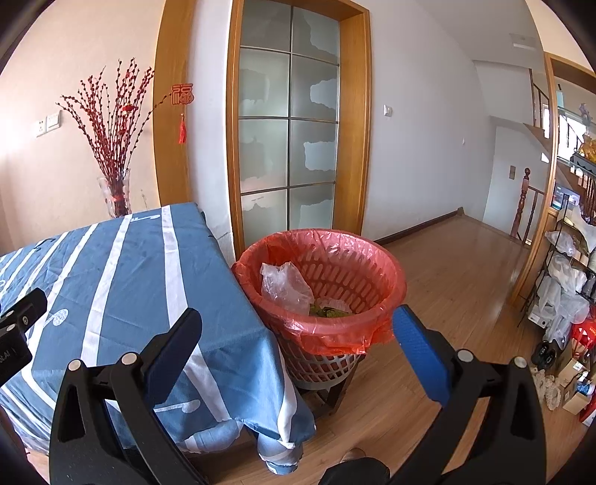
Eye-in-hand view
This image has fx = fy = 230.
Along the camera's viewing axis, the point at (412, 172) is 1964 mm out.
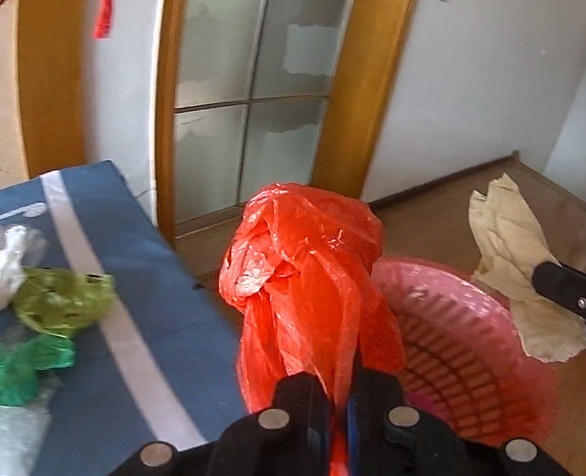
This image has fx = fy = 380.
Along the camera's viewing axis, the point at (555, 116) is 3828 mm out.
